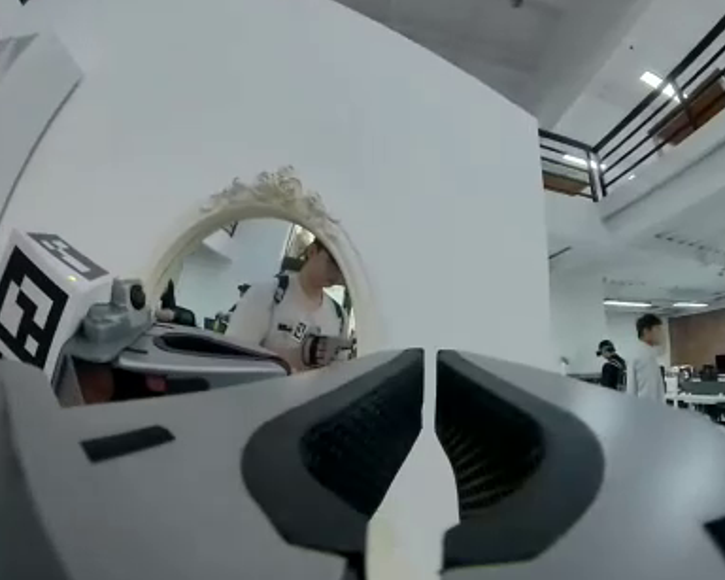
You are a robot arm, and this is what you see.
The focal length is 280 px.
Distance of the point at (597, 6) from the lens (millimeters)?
1597 millimeters
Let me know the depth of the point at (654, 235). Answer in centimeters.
190.4 centimeters
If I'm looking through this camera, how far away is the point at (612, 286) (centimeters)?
362.1 centimeters
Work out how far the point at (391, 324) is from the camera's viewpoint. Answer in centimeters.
57.1 centimeters
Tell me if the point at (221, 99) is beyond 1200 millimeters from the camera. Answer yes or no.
no
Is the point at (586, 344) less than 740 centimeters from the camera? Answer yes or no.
yes
